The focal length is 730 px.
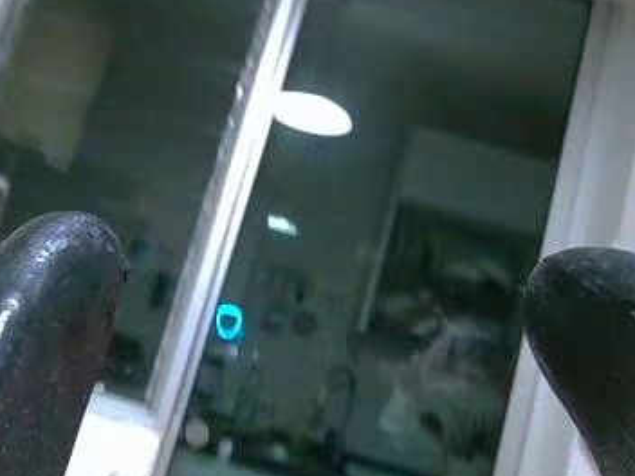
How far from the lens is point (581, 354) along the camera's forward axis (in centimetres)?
9.1

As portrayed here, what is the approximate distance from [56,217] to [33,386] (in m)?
0.03

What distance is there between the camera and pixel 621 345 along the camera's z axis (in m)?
0.08

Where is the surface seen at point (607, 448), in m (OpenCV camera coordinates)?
(0.034, 0.025, 0.089)

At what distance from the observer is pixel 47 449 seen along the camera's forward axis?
75 millimetres

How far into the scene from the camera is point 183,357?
1.11 m

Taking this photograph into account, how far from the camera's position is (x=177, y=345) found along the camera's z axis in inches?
43.60

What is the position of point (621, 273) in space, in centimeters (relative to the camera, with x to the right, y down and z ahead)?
(3.5, 0.4, 8.6)

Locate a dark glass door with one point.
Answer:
[320, 238]

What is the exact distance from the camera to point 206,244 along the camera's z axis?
115.5 centimetres

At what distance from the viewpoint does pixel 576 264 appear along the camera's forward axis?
94mm

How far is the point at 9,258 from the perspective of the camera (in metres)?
0.08
